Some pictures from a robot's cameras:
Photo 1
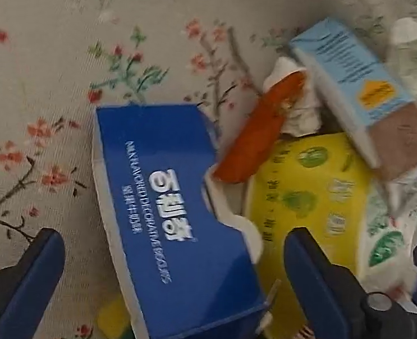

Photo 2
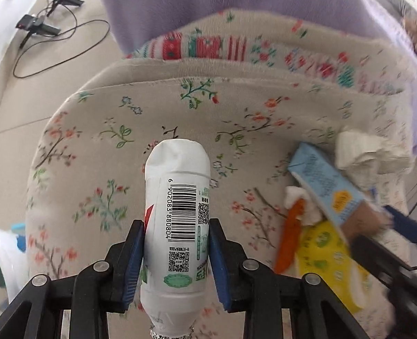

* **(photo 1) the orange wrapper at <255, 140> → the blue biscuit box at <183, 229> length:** 0.077 m.
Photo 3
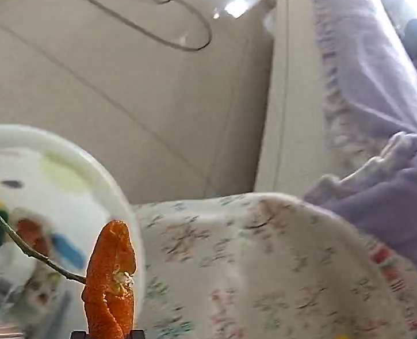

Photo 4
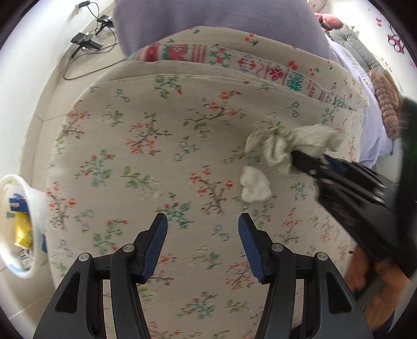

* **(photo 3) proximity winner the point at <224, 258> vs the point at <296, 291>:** The point at <224, 258>.
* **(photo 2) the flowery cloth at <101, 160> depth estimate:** 0.184 m.
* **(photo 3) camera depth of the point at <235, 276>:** 0.301 m.
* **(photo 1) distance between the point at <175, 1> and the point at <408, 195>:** 0.158 m.
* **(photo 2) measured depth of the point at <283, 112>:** 0.170 m.
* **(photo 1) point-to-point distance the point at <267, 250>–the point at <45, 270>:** 0.120 m.
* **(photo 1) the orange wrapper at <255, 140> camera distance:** 0.182 m.
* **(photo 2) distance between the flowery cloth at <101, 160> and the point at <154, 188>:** 0.109 m.
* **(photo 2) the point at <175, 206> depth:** 0.102 m.
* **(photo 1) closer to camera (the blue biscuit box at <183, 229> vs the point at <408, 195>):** The blue biscuit box at <183, 229>.
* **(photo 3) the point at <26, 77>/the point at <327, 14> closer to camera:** The point at <26, 77>.
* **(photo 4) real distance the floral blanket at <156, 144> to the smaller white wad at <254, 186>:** 0.142 m.
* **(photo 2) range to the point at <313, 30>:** 0.120 m.
